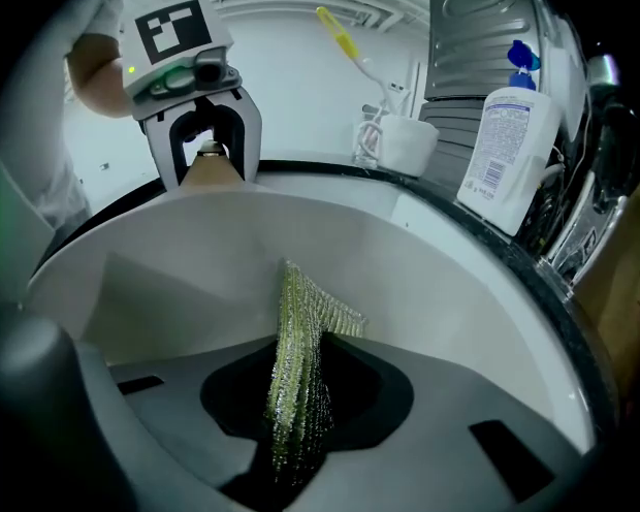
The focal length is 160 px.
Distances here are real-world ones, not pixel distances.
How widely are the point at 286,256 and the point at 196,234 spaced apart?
0.072m

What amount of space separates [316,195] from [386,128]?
0.164 meters

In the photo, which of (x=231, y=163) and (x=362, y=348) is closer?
(x=362, y=348)

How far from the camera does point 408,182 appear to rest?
0.629 feet

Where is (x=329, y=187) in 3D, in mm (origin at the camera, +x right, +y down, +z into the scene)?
(14, -97, 210)

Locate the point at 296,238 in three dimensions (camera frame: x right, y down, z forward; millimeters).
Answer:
(-19, -14, 126)

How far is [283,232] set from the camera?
4.84 inches

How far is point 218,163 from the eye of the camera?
11.9 cm

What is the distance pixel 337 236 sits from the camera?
5.12 inches

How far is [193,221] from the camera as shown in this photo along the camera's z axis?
0.092 m

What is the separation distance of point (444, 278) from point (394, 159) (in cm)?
20.6

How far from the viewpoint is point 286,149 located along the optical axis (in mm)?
398

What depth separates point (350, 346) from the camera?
8.3 centimetres

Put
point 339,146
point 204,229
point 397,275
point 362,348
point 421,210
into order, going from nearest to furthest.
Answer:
1. point 362,348
2. point 204,229
3. point 397,275
4. point 421,210
5. point 339,146

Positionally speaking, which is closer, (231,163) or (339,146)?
(231,163)

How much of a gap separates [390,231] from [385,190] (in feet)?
0.437

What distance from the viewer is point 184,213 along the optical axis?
3.42 inches
